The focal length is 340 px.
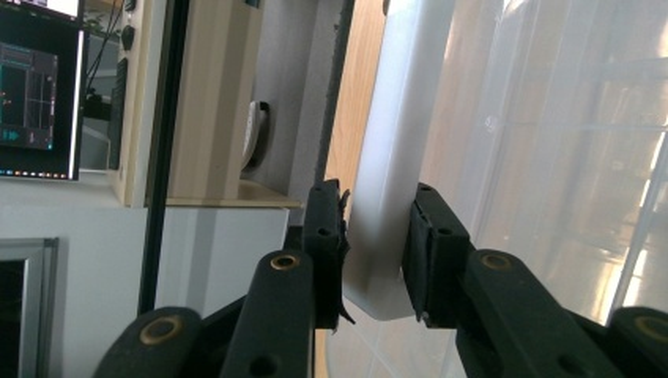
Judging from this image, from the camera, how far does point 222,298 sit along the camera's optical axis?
1452 mm

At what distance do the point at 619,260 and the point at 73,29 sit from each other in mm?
1756

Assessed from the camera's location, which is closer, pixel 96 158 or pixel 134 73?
pixel 134 73

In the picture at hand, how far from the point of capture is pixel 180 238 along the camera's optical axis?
129.5cm

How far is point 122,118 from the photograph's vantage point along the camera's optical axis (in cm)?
131.7

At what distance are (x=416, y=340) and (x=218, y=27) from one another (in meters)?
1.289

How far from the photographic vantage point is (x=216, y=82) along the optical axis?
50.92 inches

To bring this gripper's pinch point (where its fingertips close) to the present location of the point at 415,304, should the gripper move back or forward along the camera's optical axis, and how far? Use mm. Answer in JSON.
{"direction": "back", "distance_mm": 25}

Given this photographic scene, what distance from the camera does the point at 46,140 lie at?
4.391ft

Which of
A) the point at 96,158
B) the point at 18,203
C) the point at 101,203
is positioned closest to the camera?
the point at 18,203

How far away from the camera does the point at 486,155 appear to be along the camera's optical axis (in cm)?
31.9

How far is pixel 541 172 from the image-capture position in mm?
281

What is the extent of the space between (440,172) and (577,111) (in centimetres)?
12.9

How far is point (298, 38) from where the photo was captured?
1690 millimetres

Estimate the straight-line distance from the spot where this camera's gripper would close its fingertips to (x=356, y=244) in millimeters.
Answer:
16

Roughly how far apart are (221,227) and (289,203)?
317 millimetres

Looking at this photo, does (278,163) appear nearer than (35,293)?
No

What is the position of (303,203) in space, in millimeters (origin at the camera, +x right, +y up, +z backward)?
(-138, -75, -1589)

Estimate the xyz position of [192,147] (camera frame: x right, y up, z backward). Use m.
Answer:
(-0.529, 0.153, -1.286)

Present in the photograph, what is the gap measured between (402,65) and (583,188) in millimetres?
241

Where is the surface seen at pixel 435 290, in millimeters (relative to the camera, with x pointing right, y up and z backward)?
(24, -24, -80)

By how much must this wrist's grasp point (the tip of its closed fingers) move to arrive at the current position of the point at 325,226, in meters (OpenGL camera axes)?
(-0.013, -0.003, 0.025)

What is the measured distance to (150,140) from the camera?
1184 mm

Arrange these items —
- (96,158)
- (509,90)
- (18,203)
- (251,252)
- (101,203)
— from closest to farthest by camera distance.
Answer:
(509,90), (18,203), (101,203), (251,252), (96,158)

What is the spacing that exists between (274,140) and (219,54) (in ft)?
1.989

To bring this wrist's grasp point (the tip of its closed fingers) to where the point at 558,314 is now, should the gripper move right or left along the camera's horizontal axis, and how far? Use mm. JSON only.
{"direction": "right", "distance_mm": 28}
